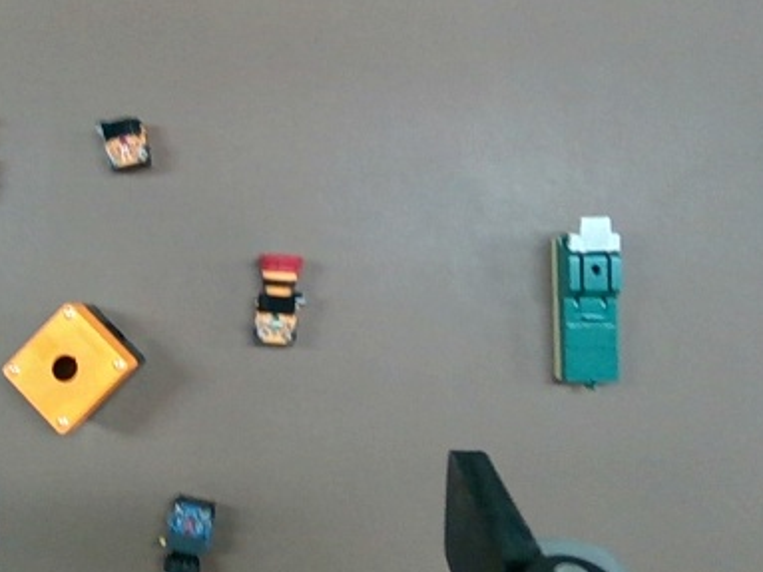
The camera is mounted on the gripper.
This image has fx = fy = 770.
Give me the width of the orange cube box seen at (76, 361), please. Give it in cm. About 8.8 centimetres, judging by the image.
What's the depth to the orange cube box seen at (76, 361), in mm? 617 millimetres from the camera.
